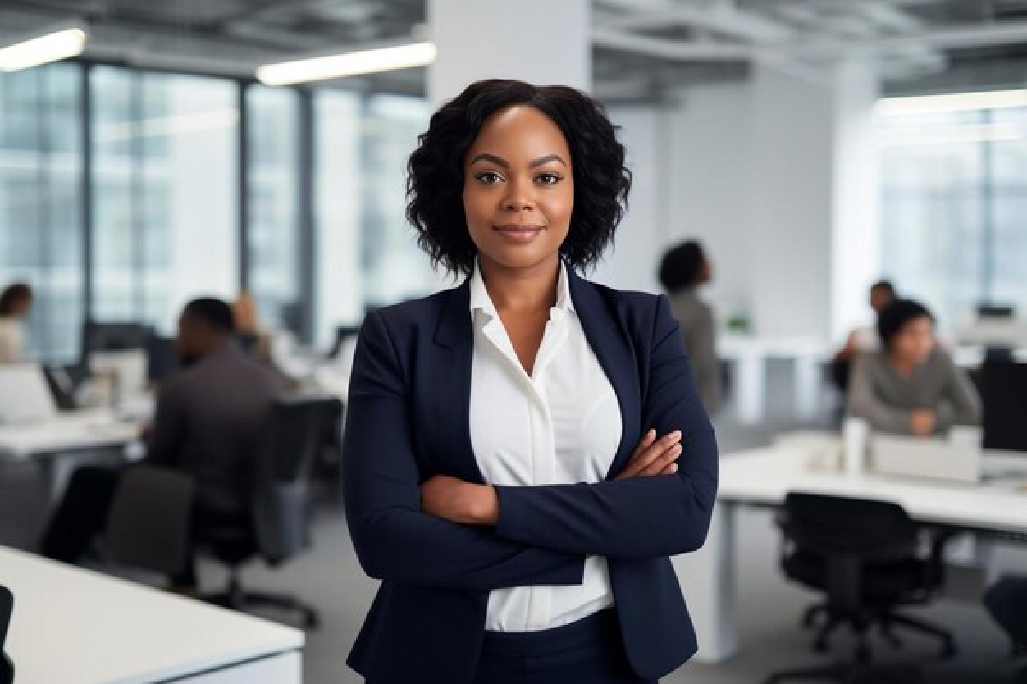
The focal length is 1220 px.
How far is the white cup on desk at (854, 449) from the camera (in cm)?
491.0
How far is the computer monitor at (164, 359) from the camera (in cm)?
720.7
